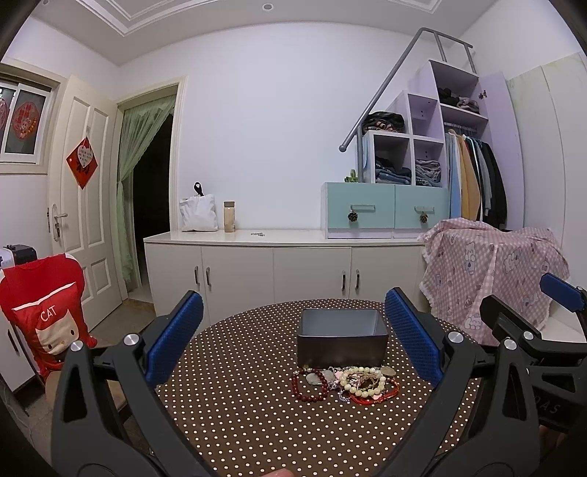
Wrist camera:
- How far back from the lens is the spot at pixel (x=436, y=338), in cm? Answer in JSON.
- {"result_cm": 7}
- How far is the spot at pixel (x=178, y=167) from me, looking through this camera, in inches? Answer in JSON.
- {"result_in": 58}
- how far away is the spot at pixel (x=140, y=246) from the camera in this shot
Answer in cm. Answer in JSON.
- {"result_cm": 200}
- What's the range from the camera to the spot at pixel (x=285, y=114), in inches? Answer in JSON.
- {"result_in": 55}
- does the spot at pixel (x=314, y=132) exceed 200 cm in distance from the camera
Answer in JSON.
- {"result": false}
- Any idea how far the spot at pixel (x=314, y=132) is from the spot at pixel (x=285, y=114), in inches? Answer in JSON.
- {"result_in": 9}
